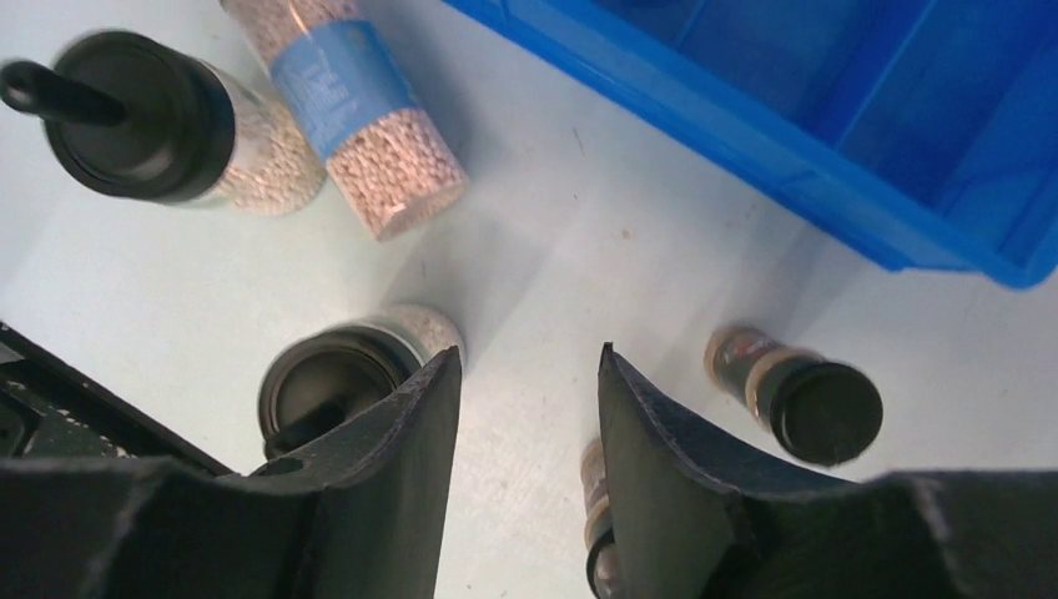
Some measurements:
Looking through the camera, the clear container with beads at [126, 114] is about 19.4 cm away.
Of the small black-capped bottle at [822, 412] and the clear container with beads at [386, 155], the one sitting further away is the clear container with beads.
